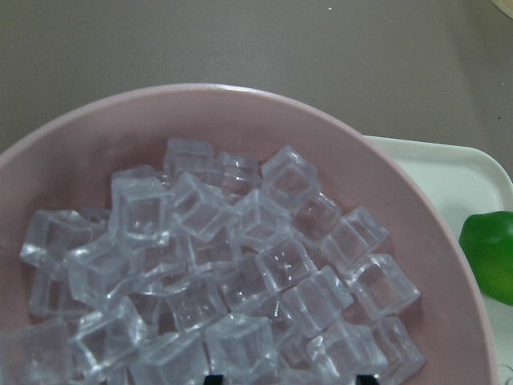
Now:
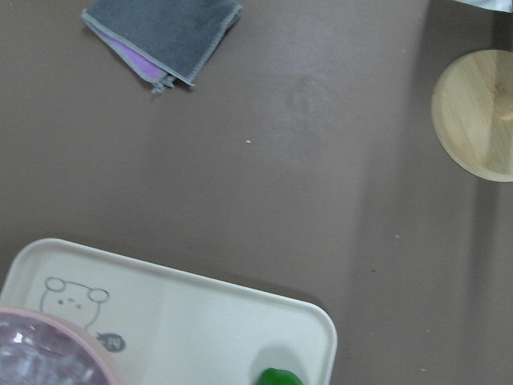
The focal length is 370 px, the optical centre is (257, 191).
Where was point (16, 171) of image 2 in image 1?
[65, 48]
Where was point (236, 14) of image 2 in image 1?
out of view
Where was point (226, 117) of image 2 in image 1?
out of view
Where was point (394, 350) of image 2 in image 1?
out of view
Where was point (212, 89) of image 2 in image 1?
out of view
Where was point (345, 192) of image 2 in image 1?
[441, 48]
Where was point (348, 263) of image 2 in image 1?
[474, 112]
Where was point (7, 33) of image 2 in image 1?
out of view
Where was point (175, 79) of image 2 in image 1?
out of view
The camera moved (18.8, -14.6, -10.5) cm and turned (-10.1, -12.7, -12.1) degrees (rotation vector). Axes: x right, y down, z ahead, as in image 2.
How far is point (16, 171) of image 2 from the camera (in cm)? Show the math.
Match in image 1: (65, 48)
Lens distortion: small
Without the rotation = (65, 48) rotated by (10.1, 12.7, 12.1) degrees = (187, -48)
Parallax in y = -48 - 171 = -219 px
Pixels from centre = -48 - 191 = -239 px
Depth = (focal length * move down - pixels from centre * move ahead) / parallax = (370 * (-14.6) - (-239) * (-10.5)) / (-219) = (-5402 - 2509.5) / (-219) = -7911.5 / (-219) = 36.1 cm
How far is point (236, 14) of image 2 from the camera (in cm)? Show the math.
Match in image 1: out of view, so can't triangulate
Depth by eye: about 39.9 cm
